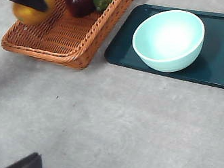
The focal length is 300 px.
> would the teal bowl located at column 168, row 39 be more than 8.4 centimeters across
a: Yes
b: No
a
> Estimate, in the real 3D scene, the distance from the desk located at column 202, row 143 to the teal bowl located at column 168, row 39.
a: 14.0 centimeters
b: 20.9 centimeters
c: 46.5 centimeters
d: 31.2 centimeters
b
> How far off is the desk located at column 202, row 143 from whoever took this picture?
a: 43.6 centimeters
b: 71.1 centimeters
a
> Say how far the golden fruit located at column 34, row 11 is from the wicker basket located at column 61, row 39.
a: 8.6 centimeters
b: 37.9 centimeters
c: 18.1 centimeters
a
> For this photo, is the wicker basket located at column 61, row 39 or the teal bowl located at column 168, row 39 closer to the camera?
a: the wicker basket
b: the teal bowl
b
